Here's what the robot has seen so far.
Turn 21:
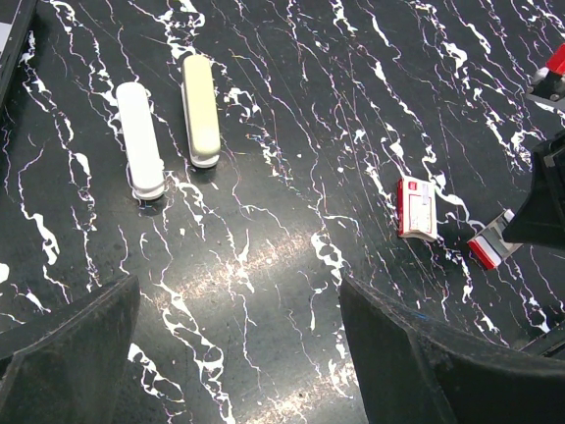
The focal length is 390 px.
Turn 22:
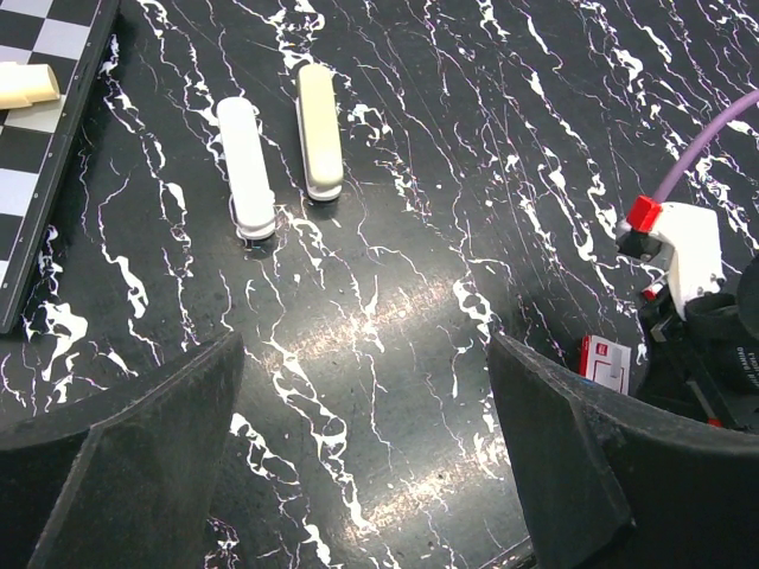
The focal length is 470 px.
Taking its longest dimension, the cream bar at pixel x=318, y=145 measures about 113 millimetres.
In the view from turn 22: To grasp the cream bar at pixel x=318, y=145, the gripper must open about 32 millimetres.
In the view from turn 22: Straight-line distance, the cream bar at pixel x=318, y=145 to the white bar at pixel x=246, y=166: 60 millimetres.
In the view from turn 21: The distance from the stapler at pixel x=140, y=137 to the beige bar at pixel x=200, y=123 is 59 millimetres.
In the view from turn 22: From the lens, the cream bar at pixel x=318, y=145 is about 369 millimetres away.
